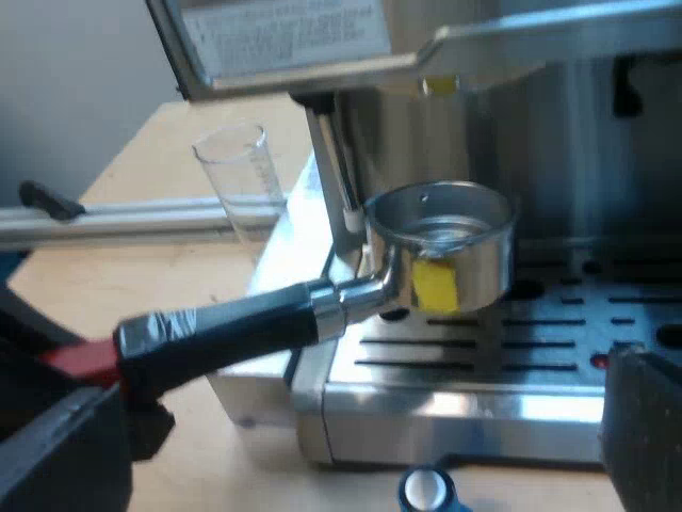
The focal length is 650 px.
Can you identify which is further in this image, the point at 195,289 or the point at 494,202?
the point at 195,289

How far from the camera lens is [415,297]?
257mm

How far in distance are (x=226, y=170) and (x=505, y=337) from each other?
22.8cm

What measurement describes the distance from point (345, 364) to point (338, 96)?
0.150m

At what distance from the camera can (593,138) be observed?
0.350m

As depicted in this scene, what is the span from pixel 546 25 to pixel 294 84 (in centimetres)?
8.8

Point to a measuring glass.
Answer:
[240, 176]

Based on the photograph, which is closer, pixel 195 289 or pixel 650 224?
pixel 650 224

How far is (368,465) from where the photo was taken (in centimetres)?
37.5

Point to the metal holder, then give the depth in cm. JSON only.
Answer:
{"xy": [442, 256], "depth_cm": 24.3}

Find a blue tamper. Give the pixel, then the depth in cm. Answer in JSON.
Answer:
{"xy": [426, 491], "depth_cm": 28.0}

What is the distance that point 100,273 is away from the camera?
1.923ft

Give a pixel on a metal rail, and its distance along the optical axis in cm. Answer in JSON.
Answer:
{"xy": [128, 219], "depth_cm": 59.4}

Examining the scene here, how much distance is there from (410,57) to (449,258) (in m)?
0.073

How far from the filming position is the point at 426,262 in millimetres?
245

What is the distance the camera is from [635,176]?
360 mm

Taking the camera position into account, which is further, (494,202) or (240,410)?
(240,410)

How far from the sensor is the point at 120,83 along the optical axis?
54.41 inches

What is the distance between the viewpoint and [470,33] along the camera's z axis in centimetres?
21.0

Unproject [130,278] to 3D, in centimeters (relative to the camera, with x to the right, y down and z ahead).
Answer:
(-19.1, 1.0, 56.8)

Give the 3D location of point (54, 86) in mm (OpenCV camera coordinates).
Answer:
(-642, -392, 1425)
